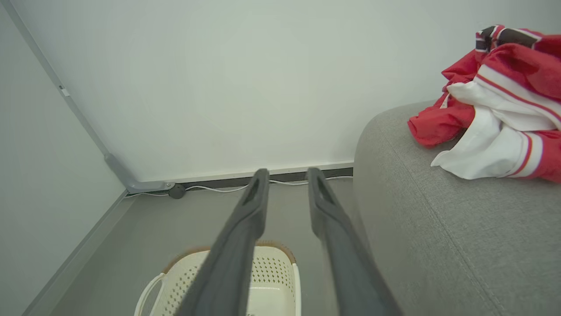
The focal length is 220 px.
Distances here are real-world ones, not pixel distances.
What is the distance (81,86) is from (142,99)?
18.9 centimetres

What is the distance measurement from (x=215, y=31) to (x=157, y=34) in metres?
0.16

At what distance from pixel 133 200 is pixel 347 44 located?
93.6 cm

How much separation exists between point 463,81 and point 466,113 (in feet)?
0.18

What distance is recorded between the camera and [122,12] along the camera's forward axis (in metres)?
0.52

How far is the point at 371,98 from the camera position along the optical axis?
0.62 metres

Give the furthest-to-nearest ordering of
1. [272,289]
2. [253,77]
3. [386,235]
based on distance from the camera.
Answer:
[253,77] → [272,289] → [386,235]

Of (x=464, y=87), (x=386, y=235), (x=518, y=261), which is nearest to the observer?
(x=518, y=261)

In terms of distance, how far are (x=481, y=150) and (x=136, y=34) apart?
2.455ft

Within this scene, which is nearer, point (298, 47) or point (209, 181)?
point (298, 47)

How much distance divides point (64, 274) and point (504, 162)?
961mm

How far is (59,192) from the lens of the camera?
0.59 metres

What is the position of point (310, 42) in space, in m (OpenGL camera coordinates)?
(0.076, 0.289, -0.545)

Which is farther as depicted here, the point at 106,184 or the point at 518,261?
the point at 106,184

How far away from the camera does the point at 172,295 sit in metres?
0.43

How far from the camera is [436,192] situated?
0.27m

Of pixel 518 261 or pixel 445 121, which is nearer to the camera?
pixel 518 261

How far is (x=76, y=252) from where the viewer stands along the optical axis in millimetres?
610

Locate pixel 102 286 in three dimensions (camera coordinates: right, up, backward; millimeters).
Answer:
(-491, -360, -574)

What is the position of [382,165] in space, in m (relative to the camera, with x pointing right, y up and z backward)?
(0.178, -0.016, -0.376)

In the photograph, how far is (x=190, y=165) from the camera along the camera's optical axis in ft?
2.60

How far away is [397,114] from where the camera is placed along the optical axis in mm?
436

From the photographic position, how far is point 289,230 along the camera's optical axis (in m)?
0.62
